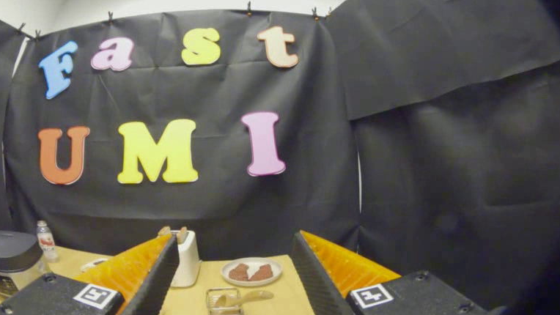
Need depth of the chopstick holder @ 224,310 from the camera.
Approx. 38.9cm.

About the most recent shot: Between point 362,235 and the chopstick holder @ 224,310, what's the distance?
Approx. 83.3cm.

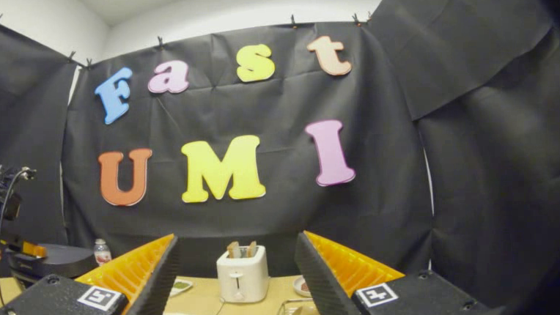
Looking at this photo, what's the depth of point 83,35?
Approx. 140.2cm.

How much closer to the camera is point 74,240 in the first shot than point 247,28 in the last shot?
53.4cm.

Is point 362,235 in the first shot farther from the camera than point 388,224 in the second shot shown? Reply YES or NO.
YES.

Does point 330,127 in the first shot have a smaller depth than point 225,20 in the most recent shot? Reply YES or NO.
YES.

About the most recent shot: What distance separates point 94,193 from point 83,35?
Approx. 192.2cm.

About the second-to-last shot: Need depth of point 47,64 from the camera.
Approx. 73.8cm.

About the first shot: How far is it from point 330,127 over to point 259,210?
Approx. 54.5cm.

